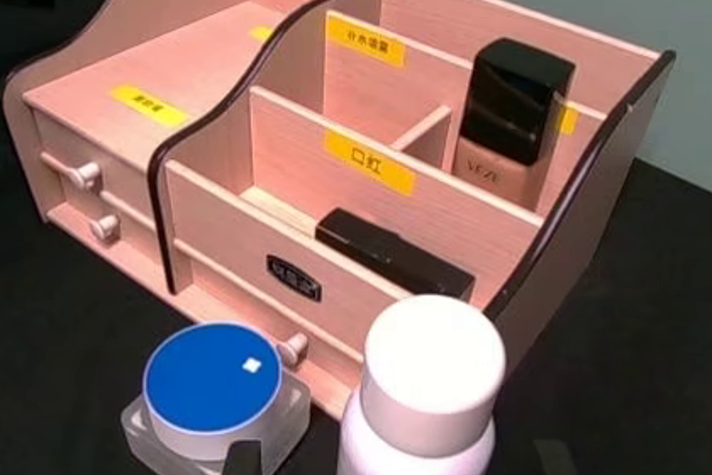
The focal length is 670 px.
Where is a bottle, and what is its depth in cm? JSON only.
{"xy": [412, 440], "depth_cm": 16.4}
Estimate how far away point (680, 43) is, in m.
0.450
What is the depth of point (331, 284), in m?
0.272
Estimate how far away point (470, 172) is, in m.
0.308
